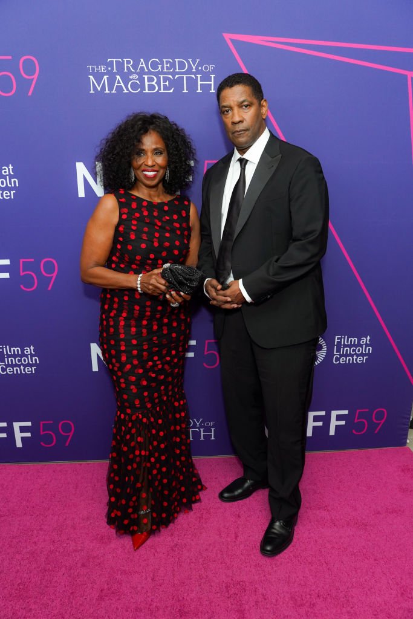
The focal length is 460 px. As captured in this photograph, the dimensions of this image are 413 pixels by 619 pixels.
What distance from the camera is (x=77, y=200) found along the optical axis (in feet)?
7.57

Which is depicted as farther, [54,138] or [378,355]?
[378,355]

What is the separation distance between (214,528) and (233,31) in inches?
92.5

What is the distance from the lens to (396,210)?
2.43 m

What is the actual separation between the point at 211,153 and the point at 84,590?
204 cm

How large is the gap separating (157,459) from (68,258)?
1.11 m

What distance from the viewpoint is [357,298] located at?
101 inches

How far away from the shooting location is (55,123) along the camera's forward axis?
2209 mm

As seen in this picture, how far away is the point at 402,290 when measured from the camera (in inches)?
101

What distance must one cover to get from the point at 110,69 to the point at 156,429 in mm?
1696

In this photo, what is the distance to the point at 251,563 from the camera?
2004mm

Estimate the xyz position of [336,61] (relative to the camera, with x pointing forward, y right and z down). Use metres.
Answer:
(2.21, 0.62, -1.19)

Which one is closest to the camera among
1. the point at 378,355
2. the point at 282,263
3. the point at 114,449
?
the point at 282,263

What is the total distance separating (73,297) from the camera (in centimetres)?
246

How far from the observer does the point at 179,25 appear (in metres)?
2.12

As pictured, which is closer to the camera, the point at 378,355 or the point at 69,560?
the point at 69,560

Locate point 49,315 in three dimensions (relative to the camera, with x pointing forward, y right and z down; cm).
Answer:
(249, -85, 3)

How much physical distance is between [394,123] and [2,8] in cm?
193

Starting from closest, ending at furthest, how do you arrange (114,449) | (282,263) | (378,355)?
1. (282,263)
2. (114,449)
3. (378,355)

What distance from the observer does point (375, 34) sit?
7.19 feet

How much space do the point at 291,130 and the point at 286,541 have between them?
6.40 feet

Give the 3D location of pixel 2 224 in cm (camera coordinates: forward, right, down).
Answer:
(233, -103, -43)
